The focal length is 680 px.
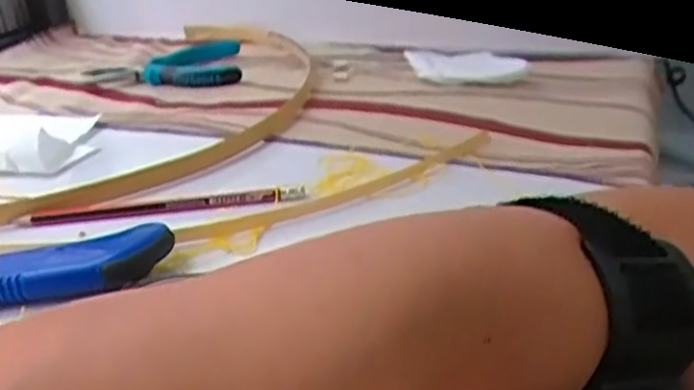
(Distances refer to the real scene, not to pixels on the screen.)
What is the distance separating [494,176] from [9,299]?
11.24 inches

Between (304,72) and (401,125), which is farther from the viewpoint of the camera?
(304,72)

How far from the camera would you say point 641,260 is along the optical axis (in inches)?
7.59

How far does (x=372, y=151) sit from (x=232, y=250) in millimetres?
142

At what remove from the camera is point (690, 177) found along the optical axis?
109.6 centimetres

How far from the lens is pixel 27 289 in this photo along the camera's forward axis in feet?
1.053

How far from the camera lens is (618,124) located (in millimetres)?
457

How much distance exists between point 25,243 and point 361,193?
193 mm

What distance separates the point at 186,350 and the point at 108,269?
0.682ft

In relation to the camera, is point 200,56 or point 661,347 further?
point 200,56

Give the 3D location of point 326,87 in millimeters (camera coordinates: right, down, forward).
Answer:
(-17, -89, 567)

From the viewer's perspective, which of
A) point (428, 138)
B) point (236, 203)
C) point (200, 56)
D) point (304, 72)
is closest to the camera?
point (236, 203)

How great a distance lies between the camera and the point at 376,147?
46.7 cm

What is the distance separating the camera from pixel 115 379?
0.120 m

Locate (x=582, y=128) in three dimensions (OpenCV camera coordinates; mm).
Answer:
(154, -44, 445)

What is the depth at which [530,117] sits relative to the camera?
0.493 metres

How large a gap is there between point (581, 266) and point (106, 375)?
123mm

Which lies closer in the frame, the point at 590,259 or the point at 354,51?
the point at 590,259

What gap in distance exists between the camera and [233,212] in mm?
391

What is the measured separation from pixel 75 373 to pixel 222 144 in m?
0.395

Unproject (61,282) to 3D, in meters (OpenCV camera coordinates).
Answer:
(-0.133, 0.041, 0.319)

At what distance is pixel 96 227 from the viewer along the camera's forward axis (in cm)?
38.7

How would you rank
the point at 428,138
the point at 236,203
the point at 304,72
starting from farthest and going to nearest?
the point at 304,72, the point at 428,138, the point at 236,203
